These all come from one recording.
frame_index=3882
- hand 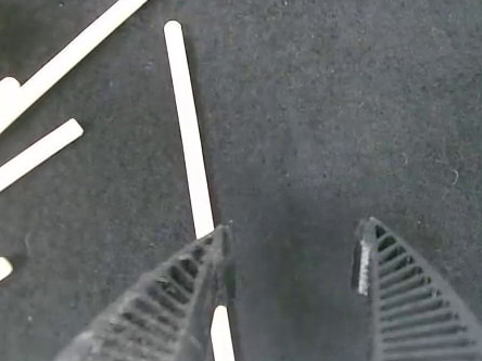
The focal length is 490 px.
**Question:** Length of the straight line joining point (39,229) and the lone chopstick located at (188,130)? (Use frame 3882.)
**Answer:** 2.2 inches.

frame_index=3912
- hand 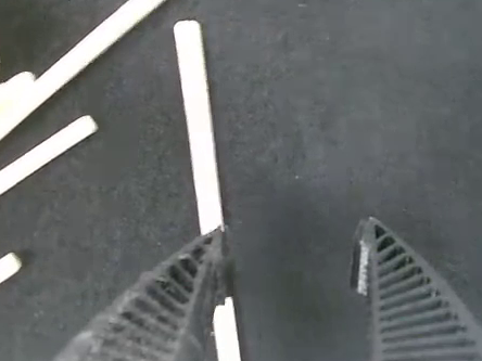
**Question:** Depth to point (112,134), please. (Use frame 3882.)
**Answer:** 6.6 inches.

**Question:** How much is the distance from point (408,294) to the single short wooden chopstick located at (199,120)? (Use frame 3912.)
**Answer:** 3.6 inches.

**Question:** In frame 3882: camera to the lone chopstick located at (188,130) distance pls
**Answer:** 6.6 inches.

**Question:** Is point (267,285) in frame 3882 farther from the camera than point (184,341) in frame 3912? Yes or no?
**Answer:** Yes.

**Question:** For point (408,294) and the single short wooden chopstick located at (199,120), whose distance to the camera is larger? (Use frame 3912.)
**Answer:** The single short wooden chopstick located at (199,120).

